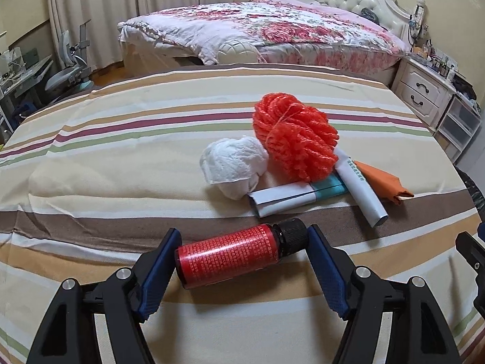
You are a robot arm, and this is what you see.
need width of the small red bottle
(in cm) Width-wise, the small red bottle comes in at 2.2 cm.
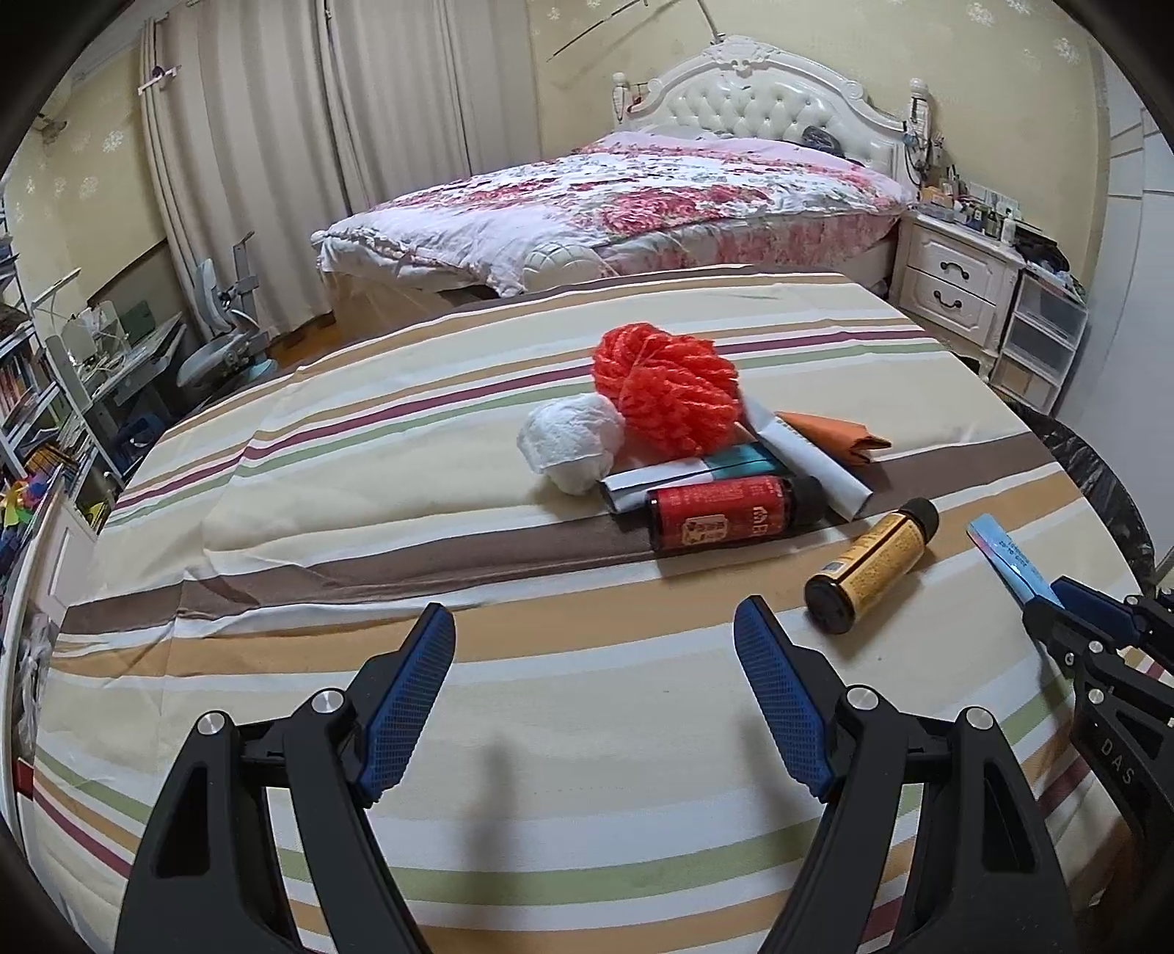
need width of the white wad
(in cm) Width-wise, the white wad comes in at 4.2 cm.
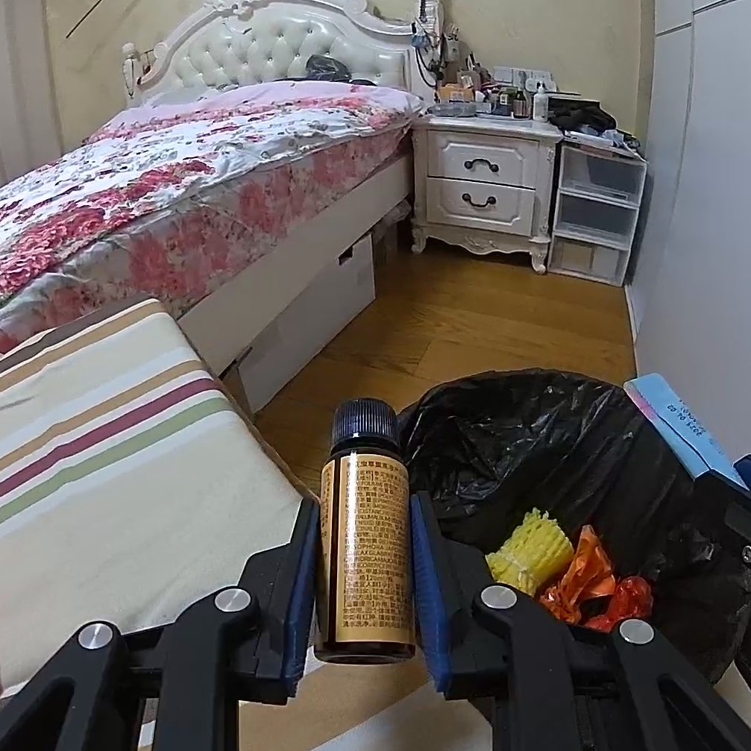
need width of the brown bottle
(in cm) Width-wise, the brown bottle comes in at 2.1 cm.
